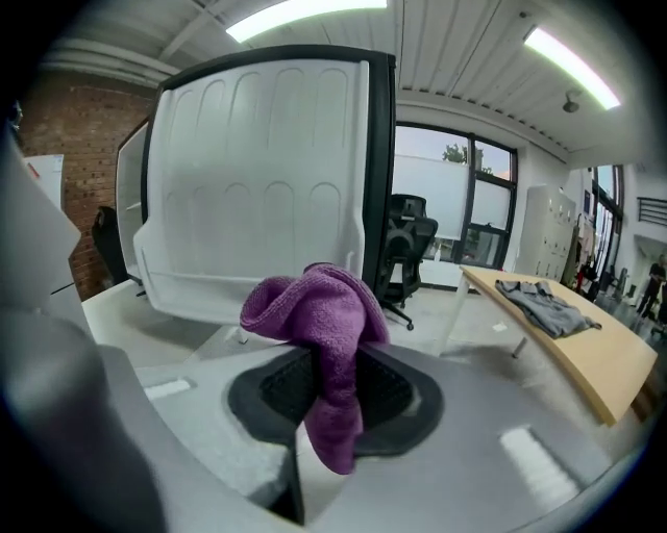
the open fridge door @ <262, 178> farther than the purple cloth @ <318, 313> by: 0.08 meters.
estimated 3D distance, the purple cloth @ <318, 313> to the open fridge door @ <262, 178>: 0.18 meters.
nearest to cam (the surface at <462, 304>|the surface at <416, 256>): The surface at <462, 304>.
